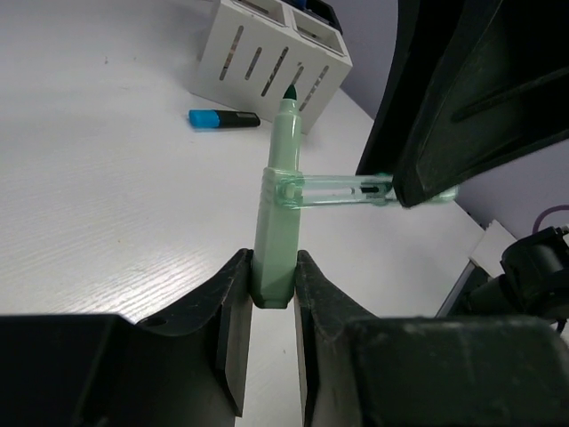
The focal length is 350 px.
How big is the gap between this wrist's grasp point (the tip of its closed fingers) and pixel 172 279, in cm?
17.9

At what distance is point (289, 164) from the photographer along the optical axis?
0.420 ft

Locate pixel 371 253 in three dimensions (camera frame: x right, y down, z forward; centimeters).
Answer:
(10.9, 4.5, 44.9)

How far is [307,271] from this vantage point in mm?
114

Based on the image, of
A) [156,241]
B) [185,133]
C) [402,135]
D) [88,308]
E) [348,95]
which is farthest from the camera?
[348,95]

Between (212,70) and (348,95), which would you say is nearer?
(212,70)

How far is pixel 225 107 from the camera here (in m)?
0.492

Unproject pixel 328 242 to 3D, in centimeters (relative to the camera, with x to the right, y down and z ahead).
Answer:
(5.1, 2.9, 42.4)

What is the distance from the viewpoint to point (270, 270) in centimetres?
12.2

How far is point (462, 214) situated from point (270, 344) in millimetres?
498

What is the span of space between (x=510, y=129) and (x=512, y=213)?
2.048 ft

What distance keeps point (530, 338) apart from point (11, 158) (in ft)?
1.232

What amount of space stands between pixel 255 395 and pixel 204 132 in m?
0.309

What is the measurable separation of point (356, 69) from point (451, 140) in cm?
69.7

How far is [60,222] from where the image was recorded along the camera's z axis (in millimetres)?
282

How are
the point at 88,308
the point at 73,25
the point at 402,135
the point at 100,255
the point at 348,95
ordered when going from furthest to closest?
1. the point at 348,95
2. the point at 73,25
3. the point at 100,255
4. the point at 88,308
5. the point at 402,135

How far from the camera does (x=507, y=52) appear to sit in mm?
129

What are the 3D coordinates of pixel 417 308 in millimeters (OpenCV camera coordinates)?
(161, 110, 426)

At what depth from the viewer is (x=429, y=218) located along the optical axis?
0.580 metres

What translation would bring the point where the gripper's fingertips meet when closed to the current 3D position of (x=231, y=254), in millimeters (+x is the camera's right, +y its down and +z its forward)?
(-49, 20, 194)

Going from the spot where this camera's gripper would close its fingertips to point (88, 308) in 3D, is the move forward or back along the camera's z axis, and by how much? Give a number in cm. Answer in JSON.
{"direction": "forward", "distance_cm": 10.4}

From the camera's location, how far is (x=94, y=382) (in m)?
0.037

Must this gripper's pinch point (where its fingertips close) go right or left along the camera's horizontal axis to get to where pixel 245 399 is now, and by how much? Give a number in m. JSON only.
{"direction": "left", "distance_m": 0.026}

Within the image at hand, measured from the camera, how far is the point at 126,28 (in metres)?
0.500
